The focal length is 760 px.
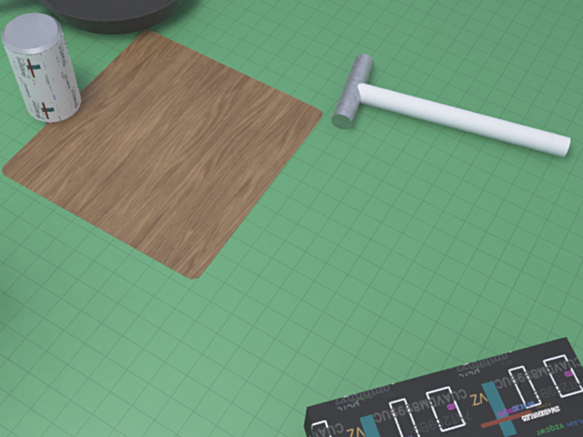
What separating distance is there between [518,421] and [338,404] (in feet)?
0.540

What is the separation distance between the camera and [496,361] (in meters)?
0.724

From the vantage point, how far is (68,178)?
2.918ft

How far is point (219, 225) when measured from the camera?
86.3 centimetres

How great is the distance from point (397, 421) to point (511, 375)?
4.73 inches

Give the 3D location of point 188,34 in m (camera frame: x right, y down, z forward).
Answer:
(-0.140, -0.250, 1.032)

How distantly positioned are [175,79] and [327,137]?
21.4 centimetres

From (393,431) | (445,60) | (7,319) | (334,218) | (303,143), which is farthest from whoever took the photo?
(445,60)

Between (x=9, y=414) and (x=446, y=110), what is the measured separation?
23.67 inches

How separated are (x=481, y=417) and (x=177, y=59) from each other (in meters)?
0.595

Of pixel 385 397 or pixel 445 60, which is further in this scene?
pixel 445 60

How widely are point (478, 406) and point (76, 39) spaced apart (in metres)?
0.694

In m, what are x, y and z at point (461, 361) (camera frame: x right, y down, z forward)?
(0.175, 0.148, 0.783)

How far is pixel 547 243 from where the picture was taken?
868 mm

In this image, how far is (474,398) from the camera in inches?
27.68

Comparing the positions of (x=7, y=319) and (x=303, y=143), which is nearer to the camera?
(x=7, y=319)

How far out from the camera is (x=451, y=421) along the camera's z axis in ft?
2.264

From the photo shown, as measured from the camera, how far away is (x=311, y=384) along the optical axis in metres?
0.763

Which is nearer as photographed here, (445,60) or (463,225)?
(463,225)

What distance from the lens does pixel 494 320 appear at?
81.1 cm

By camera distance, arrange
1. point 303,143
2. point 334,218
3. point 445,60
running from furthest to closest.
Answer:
point 445,60
point 303,143
point 334,218

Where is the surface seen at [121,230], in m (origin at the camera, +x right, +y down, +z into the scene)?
(-0.190, 0.014, 0.853)

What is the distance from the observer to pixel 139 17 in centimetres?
98.4
